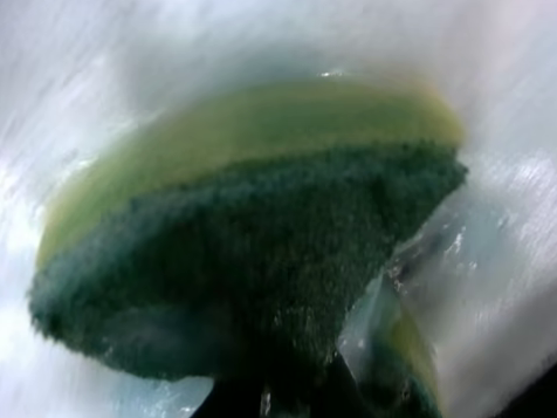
Query: Check whether the distance from the camera to the spot at pixel (453, 110) is below 3cm. (Y/N)
Result: N
Query: Give me the range from the camera to the spot at pixel (520, 209). I need it in centimeters. Reply in plain English.
Result: It's 9.2cm away.
Query: Looking at this photo, what's the depth of the spot at pixel (253, 179) (centimeters)? Reply in plain English.
Result: 6.4cm.
Query: i need the depth for the spot at pixel (245, 345)
I need it in centimeters. Reply in plain English.
Result: About 7.4cm from the camera.
Query: Length of the straight line joining the spot at pixel (520, 209) and the spot at pixel (449, 61) (centimeters)? Reply in plain English.
Result: Looks like 4.4cm.
Query: depth of the spot at pixel (247, 354)
I need it in centimeters. Reply in plain English.
Result: 7.4cm or so.
Query: Please tell me the depth of the spot at pixel (248, 354) as seen from the camera. I need it in centimeters. Reply in plain English.
Result: The spot at pixel (248, 354) sits about 7.4cm away.
Query: What's the straight distance from the spot at pixel (247, 354) over to the spot at pixel (453, 110) (centimeters)? Reply in plain English.
Result: Best guess: 6.3cm.
